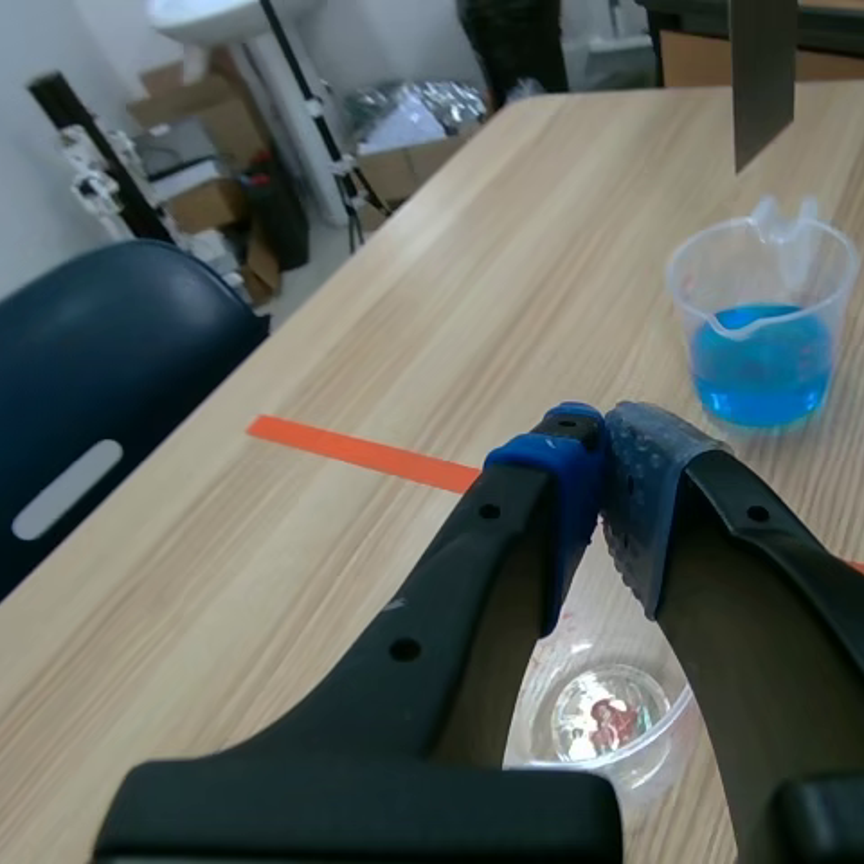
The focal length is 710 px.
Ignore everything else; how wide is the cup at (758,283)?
8.2 cm
